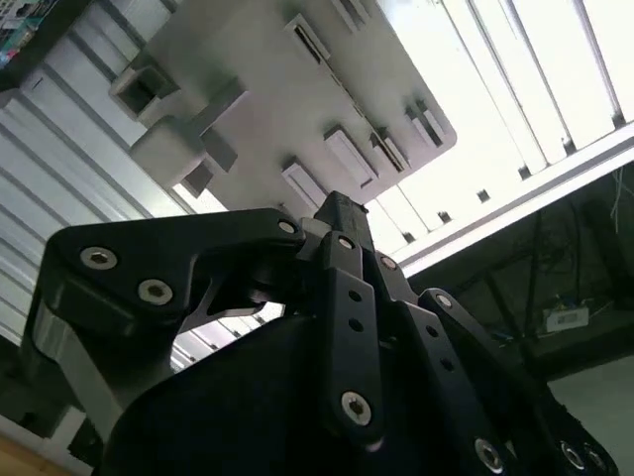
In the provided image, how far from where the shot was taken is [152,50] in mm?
305

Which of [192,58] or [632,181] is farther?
[632,181]

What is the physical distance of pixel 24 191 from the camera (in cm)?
38.4

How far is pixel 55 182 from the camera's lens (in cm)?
37.8

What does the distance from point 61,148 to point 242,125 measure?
6.86 inches

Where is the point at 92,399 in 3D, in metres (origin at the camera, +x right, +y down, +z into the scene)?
(-0.040, 0.029, 0.069)

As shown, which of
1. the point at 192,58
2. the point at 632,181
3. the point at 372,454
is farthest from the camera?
the point at 632,181

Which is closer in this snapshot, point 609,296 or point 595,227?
point 595,227

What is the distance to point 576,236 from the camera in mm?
1285

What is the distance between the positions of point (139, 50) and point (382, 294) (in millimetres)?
303

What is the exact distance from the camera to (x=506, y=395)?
96mm

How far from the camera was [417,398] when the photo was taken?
0.080m

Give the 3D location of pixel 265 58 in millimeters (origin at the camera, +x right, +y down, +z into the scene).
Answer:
(-39, -137, 303)

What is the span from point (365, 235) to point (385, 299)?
3.7cm

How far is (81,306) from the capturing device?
71mm

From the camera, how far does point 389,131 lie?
327 mm

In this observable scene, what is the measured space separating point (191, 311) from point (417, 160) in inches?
11.19

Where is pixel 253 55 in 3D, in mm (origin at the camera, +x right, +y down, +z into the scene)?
(-48, -139, 303)

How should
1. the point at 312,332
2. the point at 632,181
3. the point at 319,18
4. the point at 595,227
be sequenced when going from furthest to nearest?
the point at 595,227
the point at 632,181
the point at 319,18
the point at 312,332

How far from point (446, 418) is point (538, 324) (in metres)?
1.676

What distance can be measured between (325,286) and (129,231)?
1.83 inches

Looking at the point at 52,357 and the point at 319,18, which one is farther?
the point at 319,18

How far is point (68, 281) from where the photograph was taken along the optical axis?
6.9 centimetres
